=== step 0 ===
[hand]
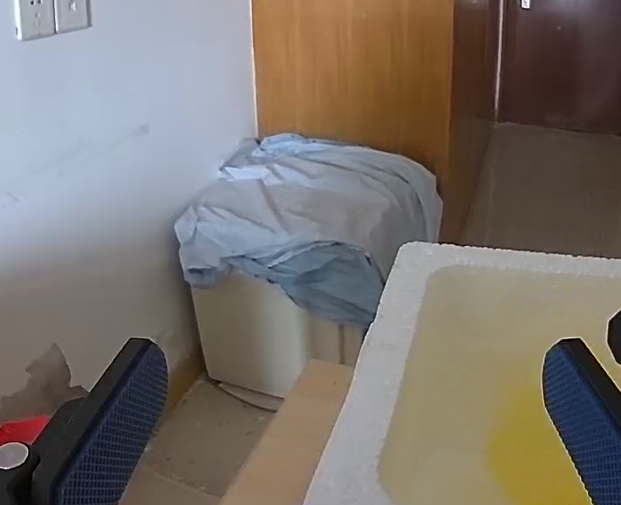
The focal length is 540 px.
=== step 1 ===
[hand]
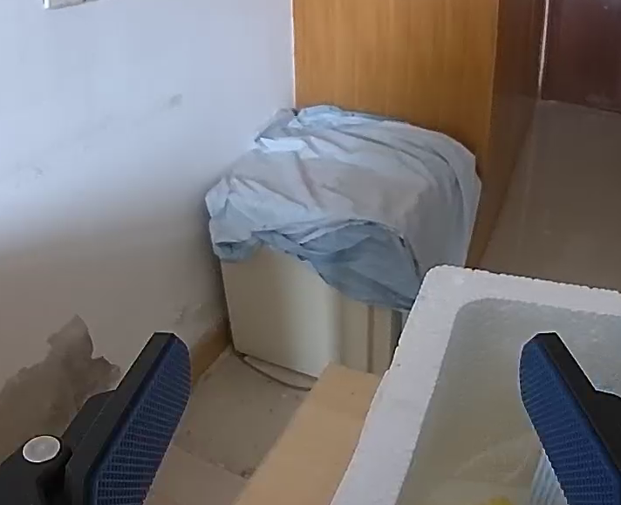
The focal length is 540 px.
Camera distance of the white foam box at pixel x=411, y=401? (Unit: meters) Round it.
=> Looks like 0.2 meters.
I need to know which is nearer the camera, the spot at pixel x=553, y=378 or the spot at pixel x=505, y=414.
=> That's the spot at pixel x=553, y=378.
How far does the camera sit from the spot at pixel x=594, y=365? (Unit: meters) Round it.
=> 0.2 meters.
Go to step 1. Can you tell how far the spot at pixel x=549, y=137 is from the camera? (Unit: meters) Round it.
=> Around 2.8 meters.
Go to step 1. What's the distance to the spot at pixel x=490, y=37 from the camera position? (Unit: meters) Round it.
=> 1.2 meters from the camera.
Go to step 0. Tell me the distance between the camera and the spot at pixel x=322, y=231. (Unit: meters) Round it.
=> The spot at pixel x=322, y=231 sits about 1.2 meters away.
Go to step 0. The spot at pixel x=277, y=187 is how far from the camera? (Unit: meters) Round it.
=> I'd say 1.4 meters.
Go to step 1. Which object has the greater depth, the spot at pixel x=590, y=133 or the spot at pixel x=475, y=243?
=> Probably the spot at pixel x=590, y=133.
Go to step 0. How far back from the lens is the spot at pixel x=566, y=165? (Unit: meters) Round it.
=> 2.9 meters, roughly.
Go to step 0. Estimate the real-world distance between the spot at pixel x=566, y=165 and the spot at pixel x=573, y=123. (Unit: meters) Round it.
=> About 0.8 meters.
